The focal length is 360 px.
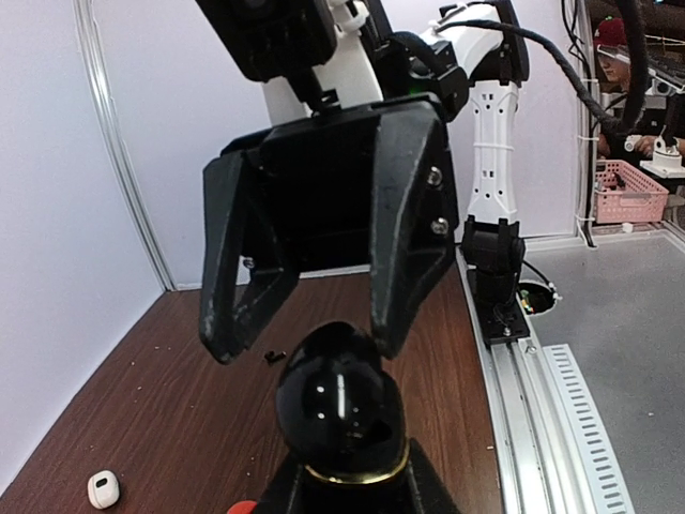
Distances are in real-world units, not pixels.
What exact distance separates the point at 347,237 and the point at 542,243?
65.3 centimetres

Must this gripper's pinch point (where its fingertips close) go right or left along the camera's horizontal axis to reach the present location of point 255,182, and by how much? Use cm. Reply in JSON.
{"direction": "left", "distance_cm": 4.0}

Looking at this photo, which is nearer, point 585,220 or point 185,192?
point 585,220

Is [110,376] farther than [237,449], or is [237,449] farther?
[110,376]

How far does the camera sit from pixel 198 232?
2.657 ft

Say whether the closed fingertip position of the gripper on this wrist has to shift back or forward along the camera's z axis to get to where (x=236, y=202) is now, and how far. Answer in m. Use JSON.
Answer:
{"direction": "forward", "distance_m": 0.026}

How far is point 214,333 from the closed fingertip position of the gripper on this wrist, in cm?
5.3

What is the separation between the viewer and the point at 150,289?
2.694 feet

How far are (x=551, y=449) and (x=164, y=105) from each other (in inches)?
35.65

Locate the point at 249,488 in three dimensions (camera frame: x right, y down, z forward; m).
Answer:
(-0.113, 0.245, 0.339)

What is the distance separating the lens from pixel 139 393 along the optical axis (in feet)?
1.66

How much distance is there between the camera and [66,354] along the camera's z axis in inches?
21.27

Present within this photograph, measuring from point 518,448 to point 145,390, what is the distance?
21.94 inches

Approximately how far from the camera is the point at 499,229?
1.477ft

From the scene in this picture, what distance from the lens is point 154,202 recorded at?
2.578 feet

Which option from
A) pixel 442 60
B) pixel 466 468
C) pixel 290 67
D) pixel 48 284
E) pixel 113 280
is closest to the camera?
pixel 290 67

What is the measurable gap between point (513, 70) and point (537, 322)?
0.35 metres

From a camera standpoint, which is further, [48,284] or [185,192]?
[185,192]

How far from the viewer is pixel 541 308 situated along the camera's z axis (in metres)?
0.51

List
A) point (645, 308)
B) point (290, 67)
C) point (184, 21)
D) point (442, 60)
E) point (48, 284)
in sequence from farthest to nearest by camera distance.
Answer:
point (184, 21), point (48, 284), point (645, 308), point (442, 60), point (290, 67)

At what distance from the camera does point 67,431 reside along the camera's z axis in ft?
1.43

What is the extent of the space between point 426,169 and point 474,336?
44.0 cm

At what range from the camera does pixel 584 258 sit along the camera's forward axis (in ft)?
1.96

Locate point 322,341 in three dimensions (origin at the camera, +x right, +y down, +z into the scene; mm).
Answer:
(-6, 16, 79)

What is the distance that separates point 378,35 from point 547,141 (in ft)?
1.84

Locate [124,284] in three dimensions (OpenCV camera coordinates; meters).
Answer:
(-0.536, 0.038, 0.735)

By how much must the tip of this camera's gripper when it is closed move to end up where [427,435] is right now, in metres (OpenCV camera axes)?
(0.084, 0.134, 0.275)
